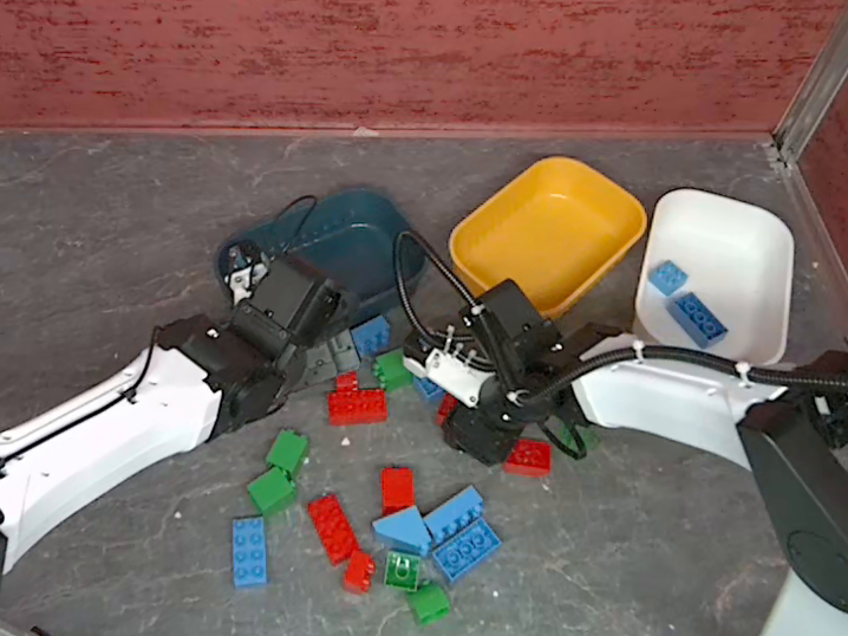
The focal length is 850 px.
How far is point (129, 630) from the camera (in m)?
0.820
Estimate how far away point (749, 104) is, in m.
1.230
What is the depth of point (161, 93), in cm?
122.4
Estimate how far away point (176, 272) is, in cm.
109.0
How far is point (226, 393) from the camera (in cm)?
59.3
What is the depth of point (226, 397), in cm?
59.7
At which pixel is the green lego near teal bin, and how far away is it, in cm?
(389, 372), 97.4 cm
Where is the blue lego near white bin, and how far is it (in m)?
(687, 310), 1.029 m
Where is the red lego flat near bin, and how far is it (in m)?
(351, 403), 0.955 m
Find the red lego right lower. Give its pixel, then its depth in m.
(533, 459), 0.917 m
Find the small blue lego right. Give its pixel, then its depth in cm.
(666, 276), 106.2 cm
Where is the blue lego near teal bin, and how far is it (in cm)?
(372, 337), 100.3 cm
